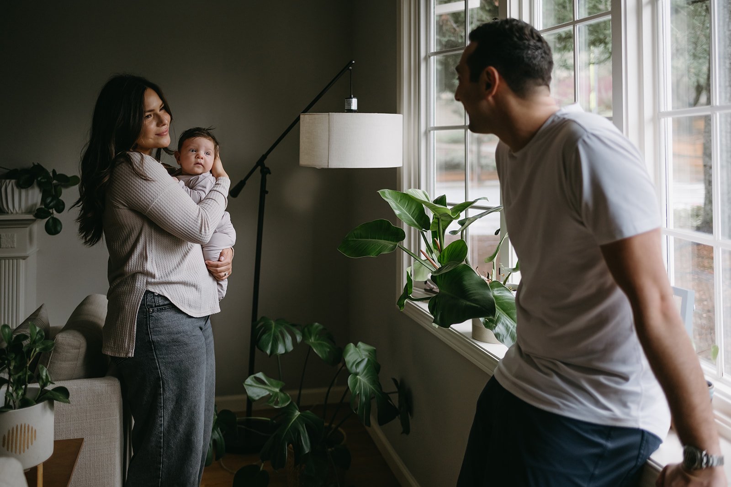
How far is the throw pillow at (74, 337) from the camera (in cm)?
209.2
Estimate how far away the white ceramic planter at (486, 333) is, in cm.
209.0
